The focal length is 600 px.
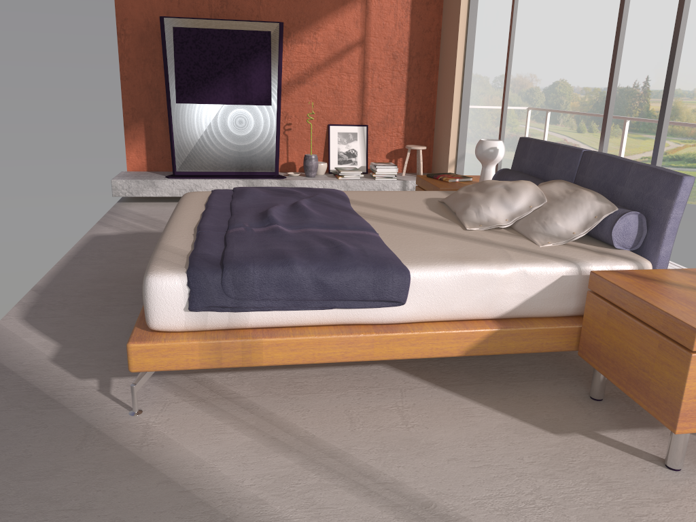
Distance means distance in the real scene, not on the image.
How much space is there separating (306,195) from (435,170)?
142 inches

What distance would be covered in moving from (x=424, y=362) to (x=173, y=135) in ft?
14.1

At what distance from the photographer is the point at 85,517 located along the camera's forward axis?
1832 mm

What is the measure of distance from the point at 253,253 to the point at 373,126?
15.6 ft

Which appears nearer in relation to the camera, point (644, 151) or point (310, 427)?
point (310, 427)

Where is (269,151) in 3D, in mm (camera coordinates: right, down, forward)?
(-831, -1155, 6382)

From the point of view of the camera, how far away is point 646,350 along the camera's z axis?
2.18m

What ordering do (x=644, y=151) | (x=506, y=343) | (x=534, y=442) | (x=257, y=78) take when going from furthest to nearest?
1. (x=644, y=151)
2. (x=257, y=78)
3. (x=506, y=343)
4. (x=534, y=442)

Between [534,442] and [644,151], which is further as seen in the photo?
[644,151]

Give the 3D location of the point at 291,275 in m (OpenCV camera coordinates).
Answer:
(-0.22, 0.06, 2.37)

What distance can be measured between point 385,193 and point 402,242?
1.32 metres

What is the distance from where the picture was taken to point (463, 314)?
2.59m

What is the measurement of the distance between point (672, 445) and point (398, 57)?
5.54 m

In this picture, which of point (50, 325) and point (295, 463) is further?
point (50, 325)

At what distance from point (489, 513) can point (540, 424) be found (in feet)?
2.04

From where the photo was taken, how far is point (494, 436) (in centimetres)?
232

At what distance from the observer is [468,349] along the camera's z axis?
257 cm

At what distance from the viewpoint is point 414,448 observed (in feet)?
7.32

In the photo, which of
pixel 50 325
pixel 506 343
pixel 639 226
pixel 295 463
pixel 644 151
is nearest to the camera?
pixel 295 463

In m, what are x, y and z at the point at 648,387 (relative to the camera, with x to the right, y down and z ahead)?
(1.08, 0.46, 2.18)

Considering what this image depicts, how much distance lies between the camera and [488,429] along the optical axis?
7.77 ft

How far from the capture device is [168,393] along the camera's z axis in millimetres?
2564

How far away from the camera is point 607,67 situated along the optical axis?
67.9ft
